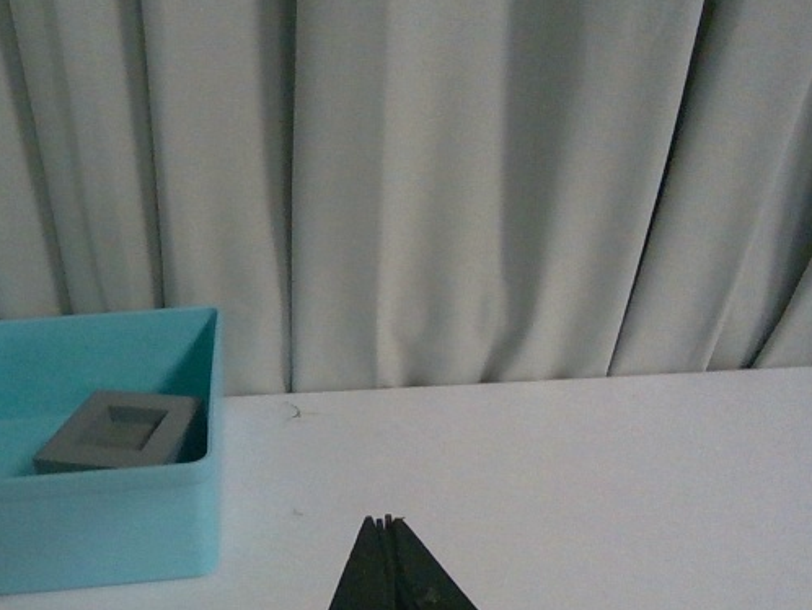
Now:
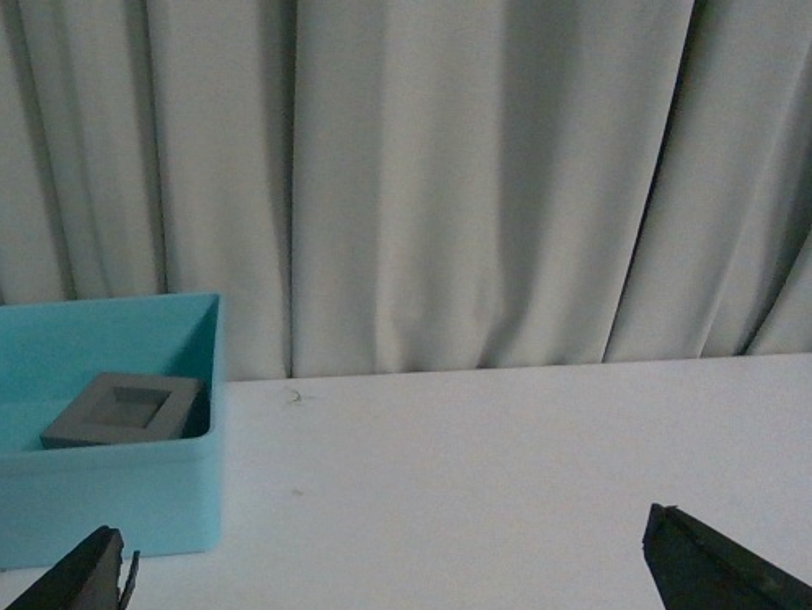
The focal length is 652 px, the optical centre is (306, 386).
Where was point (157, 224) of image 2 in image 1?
[154, 237]
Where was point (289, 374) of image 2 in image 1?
[288, 388]
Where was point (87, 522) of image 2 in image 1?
[81, 547]
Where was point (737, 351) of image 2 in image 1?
[744, 364]
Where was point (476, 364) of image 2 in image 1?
[479, 378]
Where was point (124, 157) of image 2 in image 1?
[120, 170]
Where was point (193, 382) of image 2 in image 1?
[190, 401]
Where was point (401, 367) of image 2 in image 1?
[403, 382]
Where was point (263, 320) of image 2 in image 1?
[262, 334]
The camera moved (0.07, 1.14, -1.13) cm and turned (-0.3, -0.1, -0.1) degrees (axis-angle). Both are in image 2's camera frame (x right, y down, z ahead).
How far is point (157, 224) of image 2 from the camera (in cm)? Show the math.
Match in image 1: (154, 237)
Lens distortion: small
With the camera's turn undone = (154, 237) rotated by (0.3, 0.1, 0.1) degrees = (155, 233)
Parallax in y = 233 - 224 = 9 px, too small to triangulate
Depth ~ 56.5 cm
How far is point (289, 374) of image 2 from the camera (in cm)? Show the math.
Match in image 1: (288, 388)
Lens distortion: small
With the camera's turn undone = (288, 388) rotated by (0.3, 0.1, 0.1) degrees = (289, 385)
Parallax in y = 385 - 374 = 11 px
Pixels from centre = 385 - 386 = -1 px
Depth = (focal length * move down - pixels from centre * move ahead) / parallax = (652 * 1.14 - (-1) * (-1.13)) / 11 = (743.28 - 1.13) / 11 = 742.15 / 11 = 67.5 cm
